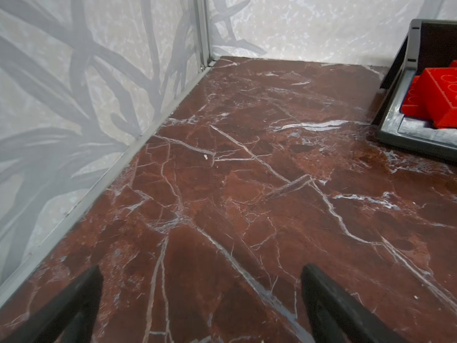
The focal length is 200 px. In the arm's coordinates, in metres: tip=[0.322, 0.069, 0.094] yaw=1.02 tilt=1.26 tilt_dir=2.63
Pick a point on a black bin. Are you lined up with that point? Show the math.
Black bin: pixel (428, 142)
Where the gripper would land, going straight down: (213, 316)
Error right in the picture ≈ 0.209 m
Error up in the picture ≈ 0.114 m
Picture right, in the arm's axes = (cos(yaw), sin(yaw)) = (cos(1.02), sin(1.02)) = (0.523, 0.852)
Picture up, in the arm's axes = (-sin(yaw), cos(yaw)) = (-0.852, 0.523)
Move = error right · picture right + error up · picture up = 0.209 · (0.523, 0.852) + 0.114 · (-0.852, 0.523) = (0.012, 0.238) m
Target = tip + move = (0.322, 0.069) + (0.012, 0.238) = (0.334, 0.307) m
Length of the move = √(0.012² + 0.238²) = 0.238 m
Lined up (within 0.02 m)? 0.238 ≥ 0.02, so no
